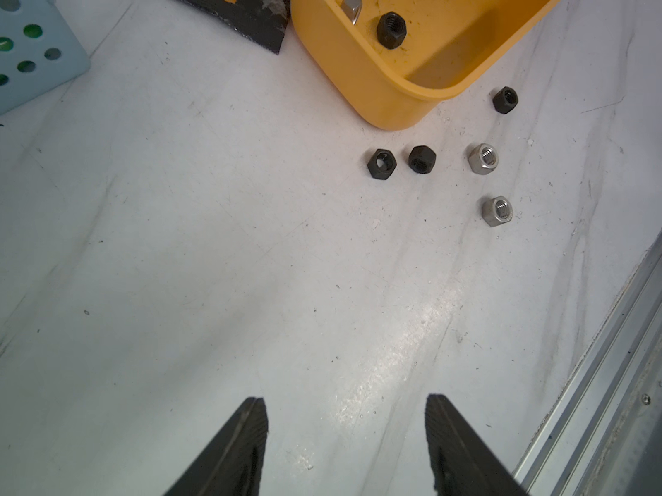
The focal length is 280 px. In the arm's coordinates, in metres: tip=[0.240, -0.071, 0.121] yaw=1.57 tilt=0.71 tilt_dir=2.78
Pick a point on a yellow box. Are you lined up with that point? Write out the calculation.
Yellow box: pixel (395, 83)
Where the gripper would land if lowered vertically: (291, 353)
Error right in the picture ≈ 0.053 m
Error up in the picture ≈ 0.162 m
Picture right, in the arm's axes = (cos(yaw), sin(yaw)) = (cos(1.57), sin(1.57)) = (0.001, 1.000)
Picture up, in the arm's axes = (-sin(yaw), cos(yaw)) = (-1.000, 0.001)
Move = error right · picture right + error up · picture up = 0.053 · (0.001, 1.000) + 0.162 · (-1.000, 0.001) = (-0.162, 0.053) m
Goal = tip + move = (0.240, -0.071) + (-0.162, 0.053) = (0.078, -0.018) m
Distance to move = √((-0.162)² + 0.053²) = 0.170 m
Lined up (within 0.02 m)? 0.170 ≥ 0.02, so no
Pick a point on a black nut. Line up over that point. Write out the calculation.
Black nut: pixel (392, 28)
Where the gripper would land if lowered vertically: (291, 353)
Error right in the picture ≈ 0.082 m
Error up in the picture ≈ 0.261 m
Picture right, in the arm's axes = (cos(yaw), sin(yaw)) = (cos(1.57), sin(1.57)) = (0.001, 1.000)
Picture up, in the arm's axes = (-sin(yaw), cos(yaw)) = (-1.000, 0.001)
Move = error right · picture right + error up · picture up = 0.082 · (0.001, 1.000) + 0.261 · (-1.000, 0.001) = (-0.261, 0.082) m
Goal = tip + move = (0.240, -0.071) + (-0.261, 0.082) = (-0.021, 0.011) m
Distance to move = √((-0.261)² + 0.082²) = 0.274 m
Already lined up (within 0.02 m)? 0.274 ≥ 0.02, so no
